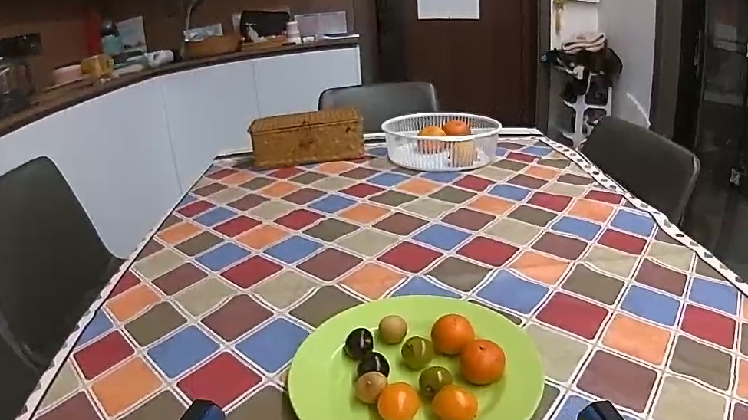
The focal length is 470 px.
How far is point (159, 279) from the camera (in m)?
0.60
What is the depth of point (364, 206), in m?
0.79
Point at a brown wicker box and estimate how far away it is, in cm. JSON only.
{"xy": [301, 137], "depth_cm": 99.6}
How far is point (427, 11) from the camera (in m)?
2.18
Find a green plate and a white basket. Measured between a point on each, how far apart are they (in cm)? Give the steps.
Green plate: pixel (327, 407), depth: about 37.2 cm
White basket: pixel (413, 151), depth: about 92.5 cm
Difference in the image plane: about 36.8 cm
Depth difference = 92.5 - 37.2 = 55.3 cm
Distance = sqrt(difference in the image plane^2 + depth difference^2) = sqrt(36.8^2 + 55.3^2) = 66.4 cm
